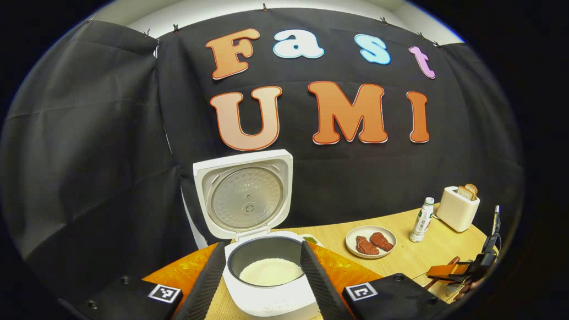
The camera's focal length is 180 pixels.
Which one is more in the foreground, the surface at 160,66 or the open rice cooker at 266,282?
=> The open rice cooker at 266,282
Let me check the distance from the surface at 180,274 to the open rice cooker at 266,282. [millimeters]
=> Approximately 403 mm
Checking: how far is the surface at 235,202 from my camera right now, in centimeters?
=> Approximately 40.9 cm
